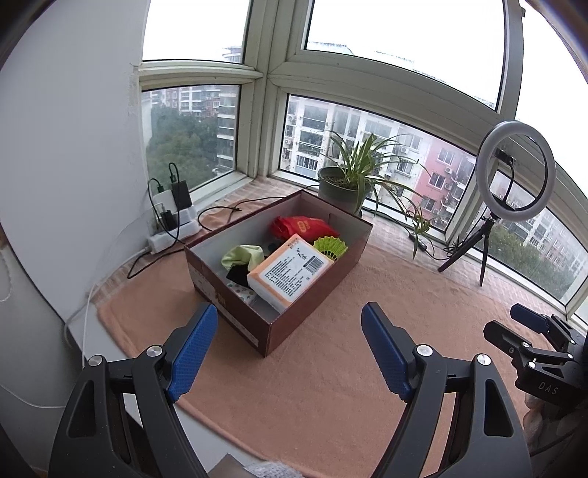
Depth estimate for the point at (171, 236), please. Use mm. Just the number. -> 434
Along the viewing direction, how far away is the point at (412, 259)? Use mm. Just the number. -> 547
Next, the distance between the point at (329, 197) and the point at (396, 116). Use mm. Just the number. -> 310
